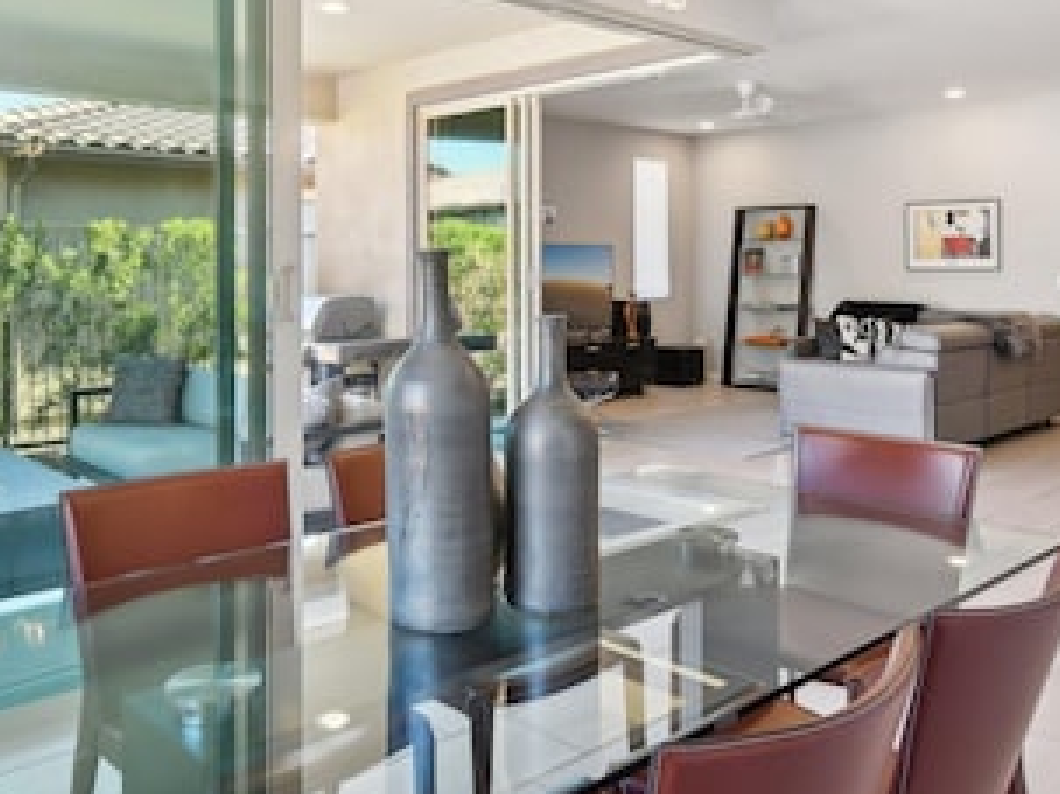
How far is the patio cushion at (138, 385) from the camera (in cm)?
302.5
